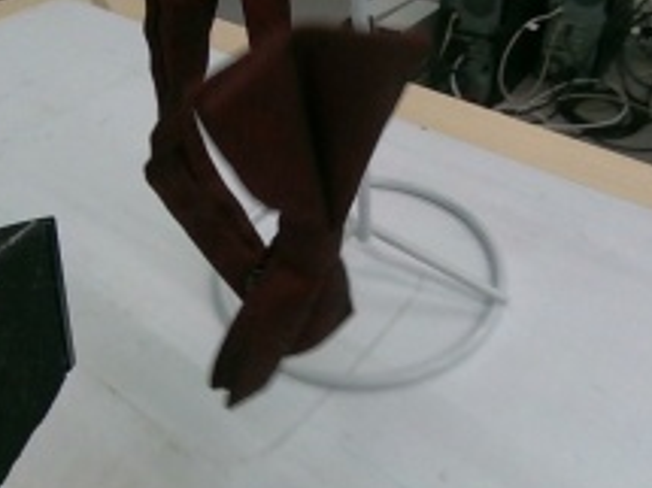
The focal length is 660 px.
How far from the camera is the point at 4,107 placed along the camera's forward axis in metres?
0.447

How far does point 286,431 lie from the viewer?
258mm

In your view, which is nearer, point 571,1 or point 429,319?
point 429,319

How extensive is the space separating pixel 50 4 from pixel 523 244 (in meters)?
0.481

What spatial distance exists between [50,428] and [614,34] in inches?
67.18

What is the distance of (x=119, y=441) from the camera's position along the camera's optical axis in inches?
10.11

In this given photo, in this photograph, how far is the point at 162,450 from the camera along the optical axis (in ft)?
0.832

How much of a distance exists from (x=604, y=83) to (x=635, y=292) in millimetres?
1494

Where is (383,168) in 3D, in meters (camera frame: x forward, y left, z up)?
(0.377, -0.033, 0.044)

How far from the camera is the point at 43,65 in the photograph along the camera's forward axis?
0.490m

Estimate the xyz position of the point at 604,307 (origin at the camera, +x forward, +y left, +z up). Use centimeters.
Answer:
(29.9, -12.4, -2.8)

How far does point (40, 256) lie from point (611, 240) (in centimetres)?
30.2

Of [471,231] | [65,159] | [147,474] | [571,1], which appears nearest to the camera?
[147,474]

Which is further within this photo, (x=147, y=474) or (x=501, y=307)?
(x=501, y=307)

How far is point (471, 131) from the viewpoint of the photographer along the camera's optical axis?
433 millimetres

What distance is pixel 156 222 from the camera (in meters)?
0.351

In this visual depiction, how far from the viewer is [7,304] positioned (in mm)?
77

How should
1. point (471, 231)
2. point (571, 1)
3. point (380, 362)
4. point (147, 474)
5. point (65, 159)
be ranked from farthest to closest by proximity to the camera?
point (571, 1)
point (65, 159)
point (471, 231)
point (380, 362)
point (147, 474)

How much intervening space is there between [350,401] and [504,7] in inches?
54.72

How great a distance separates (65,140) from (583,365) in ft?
1.065

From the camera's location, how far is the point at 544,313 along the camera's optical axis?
0.974 ft

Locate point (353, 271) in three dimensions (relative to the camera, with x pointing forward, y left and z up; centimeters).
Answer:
(32.0, -1.3, -1.3)

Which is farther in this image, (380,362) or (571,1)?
(571,1)
